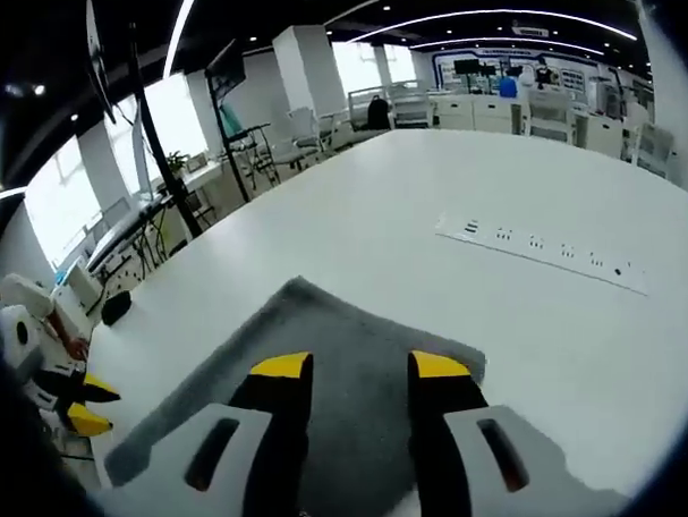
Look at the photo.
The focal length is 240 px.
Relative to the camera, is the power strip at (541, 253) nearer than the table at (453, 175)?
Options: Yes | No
Yes

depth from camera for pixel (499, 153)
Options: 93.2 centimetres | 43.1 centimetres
43.1 centimetres

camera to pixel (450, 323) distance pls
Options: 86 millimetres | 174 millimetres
174 millimetres

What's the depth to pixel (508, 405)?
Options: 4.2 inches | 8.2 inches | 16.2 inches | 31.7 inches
4.2 inches

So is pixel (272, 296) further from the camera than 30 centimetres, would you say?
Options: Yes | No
No

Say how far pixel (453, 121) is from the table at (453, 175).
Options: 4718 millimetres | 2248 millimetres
2248 millimetres

